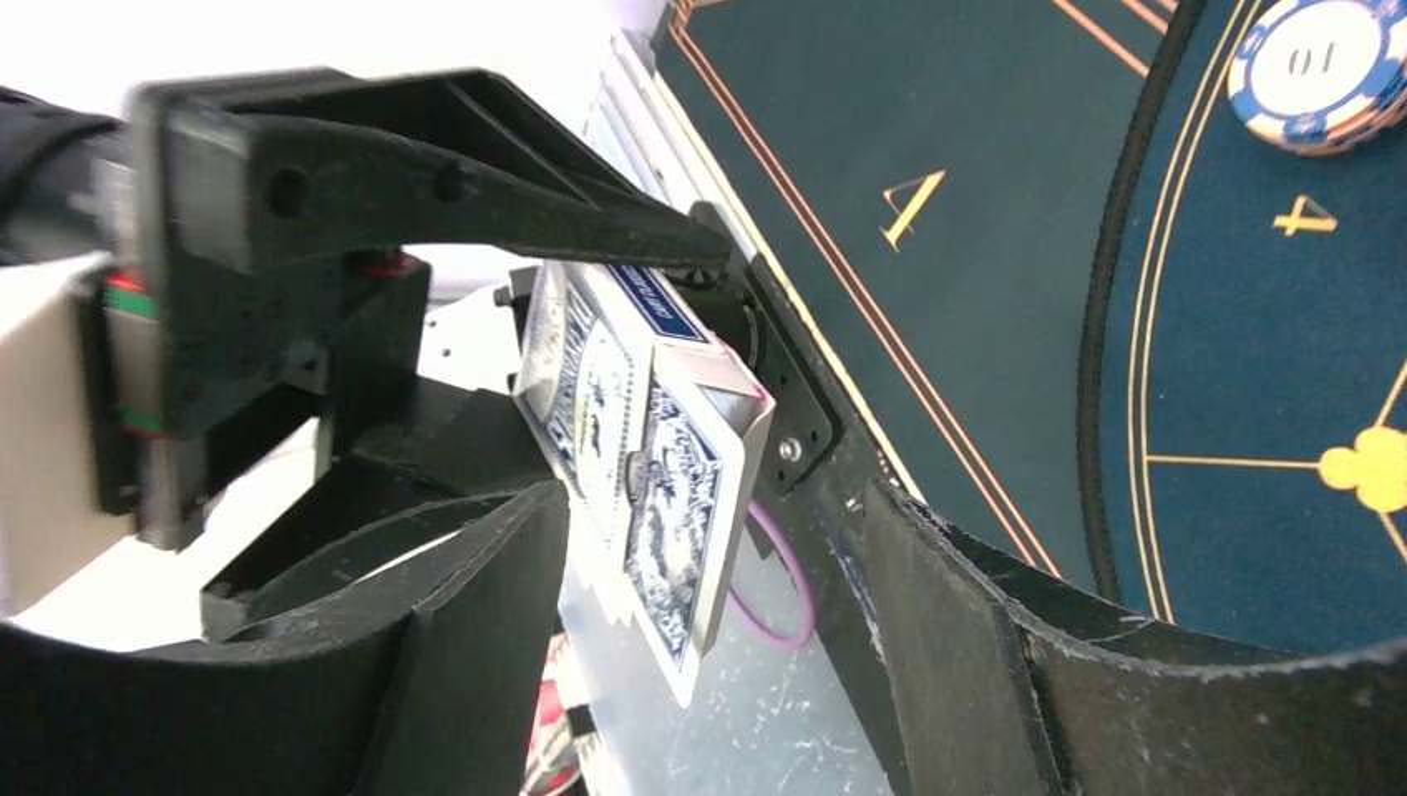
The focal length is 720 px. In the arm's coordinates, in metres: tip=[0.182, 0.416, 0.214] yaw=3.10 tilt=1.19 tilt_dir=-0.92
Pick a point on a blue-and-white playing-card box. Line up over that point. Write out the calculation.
Blue-and-white playing-card box: pixel (642, 398)
Spot straight below the gripper: (707, 535)
Gap right in the image ≈ -0.010 m
Gap up in the image ≈ 0.028 m
Image right, in the arm's axes = (cos(yaw), sin(yaw)) = (cos(3.10), sin(3.10)) = (-0.999, 0.042)
Image up, in the arm's axes = (-sin(yaw), cos(yaw)) = (-0.042, -0.999)
Move = gap right × image right + gap up × image up = -0.010 × (-0.999, 0.042) + 0.028 × (-0.042, -0.999) = (0.009, -0.028) m
Goal = tip + move = (0.182, 0.416) + (0.009, -0.028) = (0.191, 0.388) m
Distance to move = √(0.009² + (-0.028)²) = 0.029 m
Lined up already (within 0.02 m)? 0.029 ≥ 0.02, so no
